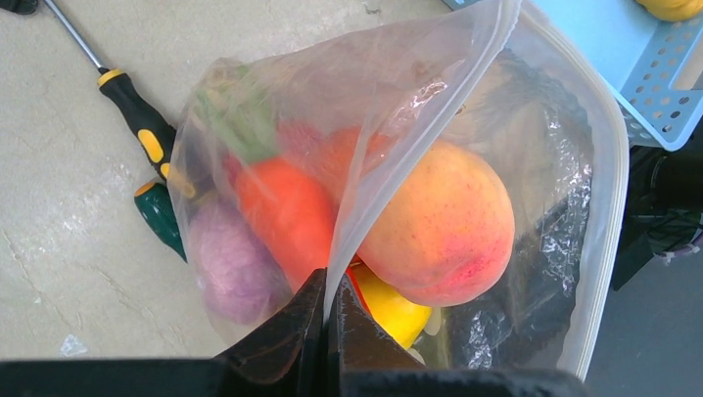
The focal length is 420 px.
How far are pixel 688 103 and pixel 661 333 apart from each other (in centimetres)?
30.0

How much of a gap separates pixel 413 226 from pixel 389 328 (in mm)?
72

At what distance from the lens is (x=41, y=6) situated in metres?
0.270

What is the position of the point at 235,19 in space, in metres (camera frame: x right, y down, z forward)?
(-0.084, -0.130, 0.308)

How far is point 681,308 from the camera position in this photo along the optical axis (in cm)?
51.6

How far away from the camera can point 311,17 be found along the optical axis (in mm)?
325

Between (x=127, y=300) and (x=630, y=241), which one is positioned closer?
(x=127, y=300)

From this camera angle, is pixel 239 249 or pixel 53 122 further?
pixel 53 122

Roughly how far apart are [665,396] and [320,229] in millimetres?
606

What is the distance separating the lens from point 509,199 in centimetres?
17.6

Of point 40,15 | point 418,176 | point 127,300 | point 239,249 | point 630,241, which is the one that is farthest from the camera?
point 630,241

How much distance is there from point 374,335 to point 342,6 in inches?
11.92

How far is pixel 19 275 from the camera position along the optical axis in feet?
0.947

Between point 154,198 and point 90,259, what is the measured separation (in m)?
0.071

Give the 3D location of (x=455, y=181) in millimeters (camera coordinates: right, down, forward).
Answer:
(42, -7, 170)

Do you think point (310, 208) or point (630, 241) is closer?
point (310, 208)

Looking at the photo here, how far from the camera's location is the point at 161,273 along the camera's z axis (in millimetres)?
319

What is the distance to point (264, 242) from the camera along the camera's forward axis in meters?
0.190

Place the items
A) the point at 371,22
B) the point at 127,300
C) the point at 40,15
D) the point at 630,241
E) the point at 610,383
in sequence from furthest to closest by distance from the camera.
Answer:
the point at 610,383 → the point at 630,241 → the point at 371,22 → the point at 127,300 → the point at 40,15

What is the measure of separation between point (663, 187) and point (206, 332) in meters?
0.468

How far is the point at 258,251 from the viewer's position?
7.75 inches

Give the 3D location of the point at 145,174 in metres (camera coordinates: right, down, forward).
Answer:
(-0.149, -0.017, 0.305)

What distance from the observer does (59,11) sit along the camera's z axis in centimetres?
26.9
